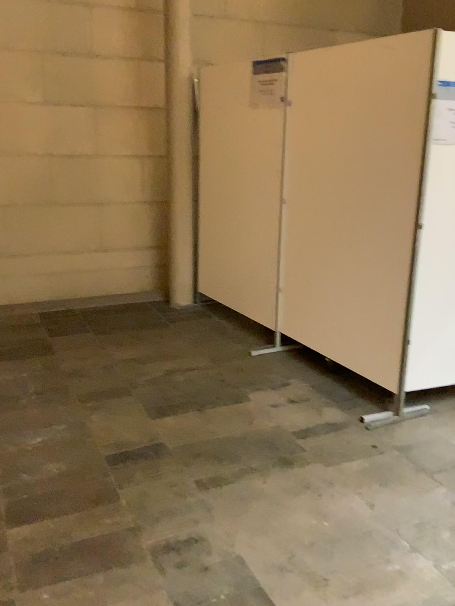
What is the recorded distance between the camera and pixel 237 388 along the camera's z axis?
11.9 feet

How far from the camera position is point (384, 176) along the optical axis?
121 inches

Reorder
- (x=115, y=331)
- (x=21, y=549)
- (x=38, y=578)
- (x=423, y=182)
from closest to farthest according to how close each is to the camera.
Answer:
(x=38, y=578), (x=21, y=549), (x=423, y=182), (x=115, y=331)

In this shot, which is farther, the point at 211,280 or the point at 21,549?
the point at 211,280

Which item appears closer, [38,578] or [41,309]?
[38,578]

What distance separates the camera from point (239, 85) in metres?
4.23

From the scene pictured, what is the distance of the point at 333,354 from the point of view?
12.0 feet

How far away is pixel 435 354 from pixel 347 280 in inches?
24.9

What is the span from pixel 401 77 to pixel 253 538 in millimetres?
2213

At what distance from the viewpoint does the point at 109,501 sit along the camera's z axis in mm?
2486

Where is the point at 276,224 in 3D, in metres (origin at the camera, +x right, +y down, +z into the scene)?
(0.33, -0.53, 4.01)

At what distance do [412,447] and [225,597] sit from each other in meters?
1.35

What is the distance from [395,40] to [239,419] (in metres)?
2.07

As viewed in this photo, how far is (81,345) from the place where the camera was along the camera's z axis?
423 centimetres

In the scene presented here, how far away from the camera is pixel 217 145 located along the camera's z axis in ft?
15.0

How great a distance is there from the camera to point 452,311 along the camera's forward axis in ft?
10.6

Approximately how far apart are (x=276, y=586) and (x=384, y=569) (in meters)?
0.40

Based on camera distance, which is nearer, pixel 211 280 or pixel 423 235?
pixel 423 235

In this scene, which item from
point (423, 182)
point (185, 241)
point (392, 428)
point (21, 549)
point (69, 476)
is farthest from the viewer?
point (185, 241)

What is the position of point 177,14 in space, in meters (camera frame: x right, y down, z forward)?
(-0.38, -2.19, 4.57)

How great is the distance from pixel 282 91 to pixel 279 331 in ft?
5.21

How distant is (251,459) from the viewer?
2818 millimetres

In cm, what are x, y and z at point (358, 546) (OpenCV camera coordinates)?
(49, 91, 222)
